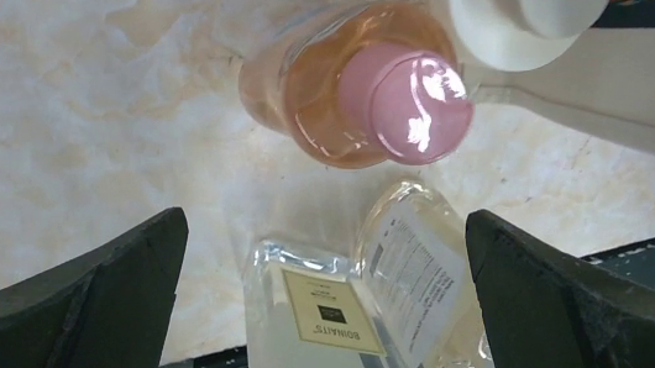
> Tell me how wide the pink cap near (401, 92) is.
3.8 cm
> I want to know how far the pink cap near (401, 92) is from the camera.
12.2 cm
